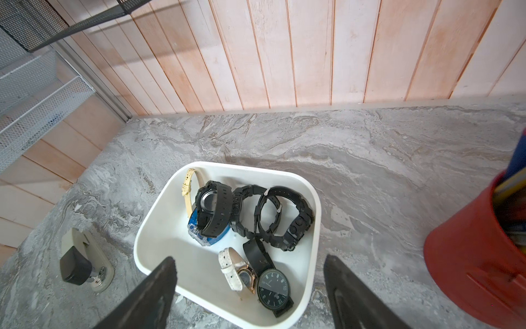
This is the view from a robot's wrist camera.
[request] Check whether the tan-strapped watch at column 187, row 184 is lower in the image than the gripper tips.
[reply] no
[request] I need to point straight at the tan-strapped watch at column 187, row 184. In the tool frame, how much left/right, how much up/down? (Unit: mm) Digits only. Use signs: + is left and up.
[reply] +109, -77
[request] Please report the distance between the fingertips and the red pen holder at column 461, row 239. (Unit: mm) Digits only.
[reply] 189
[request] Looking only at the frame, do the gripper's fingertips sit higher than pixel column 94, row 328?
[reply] yes
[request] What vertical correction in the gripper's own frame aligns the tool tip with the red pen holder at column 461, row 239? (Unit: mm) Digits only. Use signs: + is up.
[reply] -37
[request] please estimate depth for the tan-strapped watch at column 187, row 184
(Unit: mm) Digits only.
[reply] 303
